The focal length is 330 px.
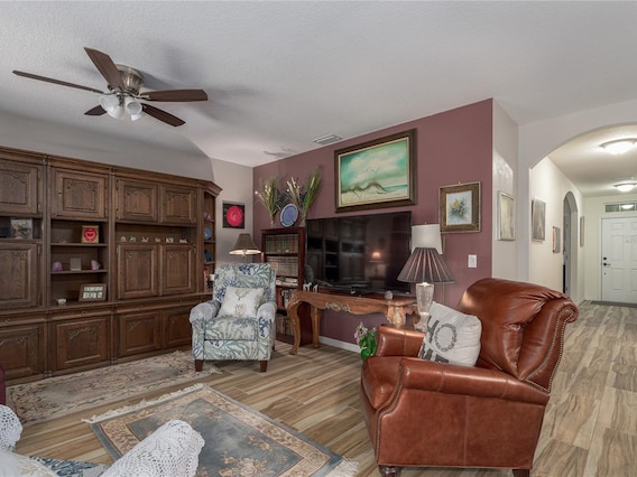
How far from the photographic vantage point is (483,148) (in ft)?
10.4

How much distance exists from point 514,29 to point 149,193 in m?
3.74

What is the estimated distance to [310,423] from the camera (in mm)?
2341

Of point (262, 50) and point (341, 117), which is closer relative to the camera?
point (262, 50)

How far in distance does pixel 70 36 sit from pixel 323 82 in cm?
175

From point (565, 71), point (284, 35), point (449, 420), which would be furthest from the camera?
point (565, 71)

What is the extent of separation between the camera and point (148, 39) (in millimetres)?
2095

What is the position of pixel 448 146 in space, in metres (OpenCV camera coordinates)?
(1.28, -0.92, 3.38)

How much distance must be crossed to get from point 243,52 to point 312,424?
2624 millimetres

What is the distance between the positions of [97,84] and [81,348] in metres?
2.52

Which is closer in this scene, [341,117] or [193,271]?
[341,117]

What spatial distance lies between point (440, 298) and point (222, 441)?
7.74 feet

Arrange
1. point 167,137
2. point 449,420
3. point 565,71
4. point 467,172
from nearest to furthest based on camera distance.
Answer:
point 449,420
point 565,71
point 467,172
point 167,137

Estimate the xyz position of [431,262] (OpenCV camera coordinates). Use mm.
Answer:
(905, 195, 2739)

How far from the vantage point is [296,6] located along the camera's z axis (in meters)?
1.86

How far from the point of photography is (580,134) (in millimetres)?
3435

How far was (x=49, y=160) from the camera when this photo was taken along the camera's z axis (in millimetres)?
3191

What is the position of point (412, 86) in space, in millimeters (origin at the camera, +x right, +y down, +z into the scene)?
(782, -1275, 2842)

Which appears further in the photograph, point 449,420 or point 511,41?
point 511,41

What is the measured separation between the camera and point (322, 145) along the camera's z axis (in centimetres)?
440

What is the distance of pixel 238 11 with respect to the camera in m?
1.88

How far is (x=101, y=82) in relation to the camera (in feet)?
8.72

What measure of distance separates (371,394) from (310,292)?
2.02 m
